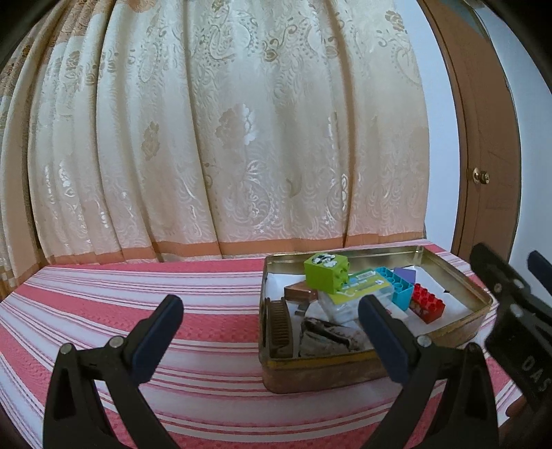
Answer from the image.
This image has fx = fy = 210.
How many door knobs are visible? Just one
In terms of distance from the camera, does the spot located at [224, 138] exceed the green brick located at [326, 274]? Yes.
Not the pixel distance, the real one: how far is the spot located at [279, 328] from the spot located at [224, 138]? 33.6 centimetres.
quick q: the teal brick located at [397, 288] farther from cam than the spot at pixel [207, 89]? No.
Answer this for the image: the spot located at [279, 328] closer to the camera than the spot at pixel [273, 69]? Yes.
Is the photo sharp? Yes, the scene is mostly sharp and clearly lit.
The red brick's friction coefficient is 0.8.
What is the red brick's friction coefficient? It is 0.8
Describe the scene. A gold metal tray holding colourful blocks and other small items sits on a table with a red-and-white striped cover. Patterned cream curtains hang behind it, with a brown door to the right. Black gripper parts show along the bottom and right edges.
